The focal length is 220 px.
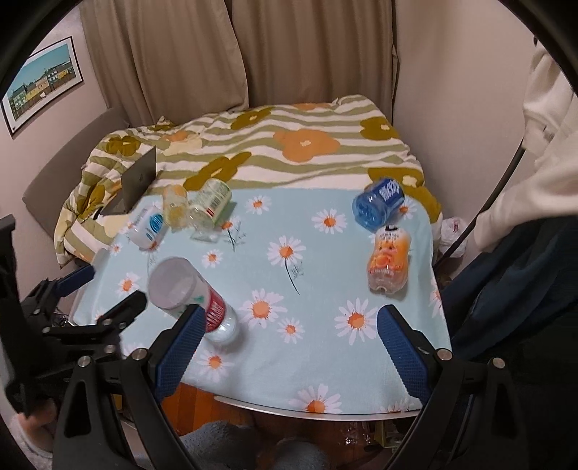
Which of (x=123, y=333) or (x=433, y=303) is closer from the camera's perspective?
(x=433, y=303)

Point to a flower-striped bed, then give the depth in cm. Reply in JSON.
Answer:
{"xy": [289, 144], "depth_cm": 88.0}

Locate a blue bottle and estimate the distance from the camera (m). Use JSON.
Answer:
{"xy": [377, 208], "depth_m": 0.331}

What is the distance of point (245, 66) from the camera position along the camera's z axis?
3.497 ft

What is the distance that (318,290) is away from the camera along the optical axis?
31.7cm

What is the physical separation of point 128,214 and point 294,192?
0.798 m

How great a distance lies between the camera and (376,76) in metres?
1.066

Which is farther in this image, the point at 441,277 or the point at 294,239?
the point at 441,277

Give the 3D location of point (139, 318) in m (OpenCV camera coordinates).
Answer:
(-0.262, 0.127, 0.309)

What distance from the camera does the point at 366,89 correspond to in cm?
119.1

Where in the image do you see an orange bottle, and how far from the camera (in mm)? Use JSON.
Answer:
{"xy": [388, 260], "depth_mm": 266}

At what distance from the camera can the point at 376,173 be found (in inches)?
22.89

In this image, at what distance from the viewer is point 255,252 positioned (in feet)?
1.210

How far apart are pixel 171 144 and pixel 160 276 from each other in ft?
3.808

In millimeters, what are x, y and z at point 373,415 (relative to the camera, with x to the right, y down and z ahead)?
(100, 201, 192)

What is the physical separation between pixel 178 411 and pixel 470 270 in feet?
3.826

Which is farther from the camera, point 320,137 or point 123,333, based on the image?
point 320,137

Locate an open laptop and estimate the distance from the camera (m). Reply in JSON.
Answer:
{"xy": [139, 182], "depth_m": 0.827}

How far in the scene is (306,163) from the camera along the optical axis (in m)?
0.807

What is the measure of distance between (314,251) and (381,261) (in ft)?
0.388

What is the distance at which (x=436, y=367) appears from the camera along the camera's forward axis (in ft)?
0.203
